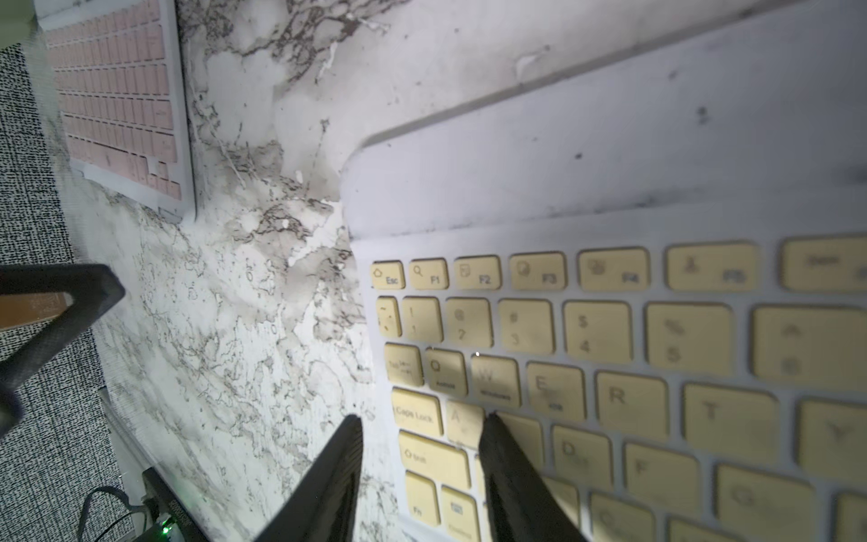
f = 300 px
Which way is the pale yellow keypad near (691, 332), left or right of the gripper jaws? Right, no doubt.
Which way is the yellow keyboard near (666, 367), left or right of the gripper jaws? Right, no doubt.
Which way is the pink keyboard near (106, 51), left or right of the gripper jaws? Left, no doubt.
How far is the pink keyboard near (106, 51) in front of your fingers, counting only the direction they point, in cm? Approx. 18.2 cm.
